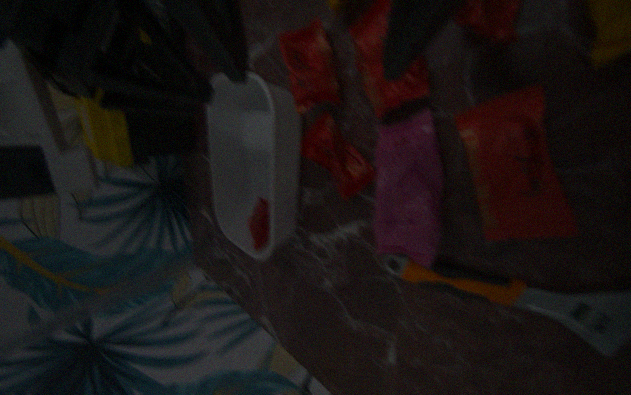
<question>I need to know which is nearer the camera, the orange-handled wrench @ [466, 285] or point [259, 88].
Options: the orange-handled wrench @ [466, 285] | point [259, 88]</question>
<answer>the orange-handled wrench @ [466, 285]</answer>
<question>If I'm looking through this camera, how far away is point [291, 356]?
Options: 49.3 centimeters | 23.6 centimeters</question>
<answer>49.3 centimeters</answer>
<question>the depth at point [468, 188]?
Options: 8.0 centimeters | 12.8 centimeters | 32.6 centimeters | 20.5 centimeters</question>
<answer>20.5 centimeters</answer>
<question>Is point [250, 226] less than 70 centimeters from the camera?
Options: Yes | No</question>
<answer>Yes</answer>
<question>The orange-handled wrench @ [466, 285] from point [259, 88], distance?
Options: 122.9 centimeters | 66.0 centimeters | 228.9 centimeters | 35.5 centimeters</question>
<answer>35.5 centimeters</answer>
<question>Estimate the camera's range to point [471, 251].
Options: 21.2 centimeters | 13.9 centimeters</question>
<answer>21.2 centimeters</answer>
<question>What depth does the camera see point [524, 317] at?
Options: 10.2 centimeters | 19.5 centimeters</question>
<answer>19.5 centimeters</answer>
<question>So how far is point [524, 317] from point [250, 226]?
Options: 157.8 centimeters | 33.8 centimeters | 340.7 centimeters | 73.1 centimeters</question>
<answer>33.8 centimeters</answer>
